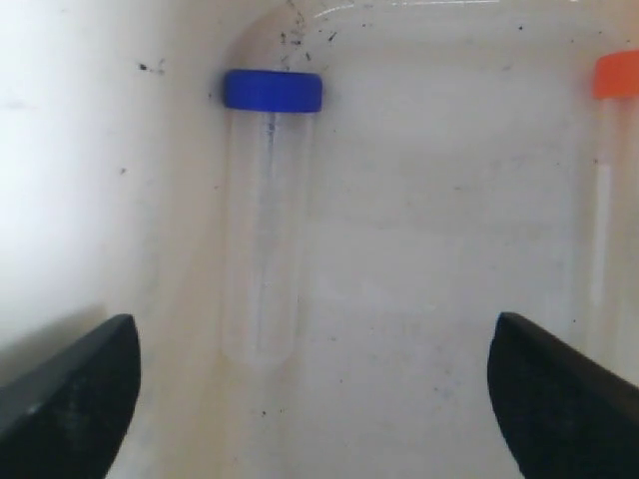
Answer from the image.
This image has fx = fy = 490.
To group a napkin with the orange-red cap seen at [617, 69], which side of the photo, right or left, should it be placed on?
right
If the arm slides the orange-red cap seen at [617, 69] to the right in the image, does that move it away from or toward the blue cap seen at [254, 90]?
away from
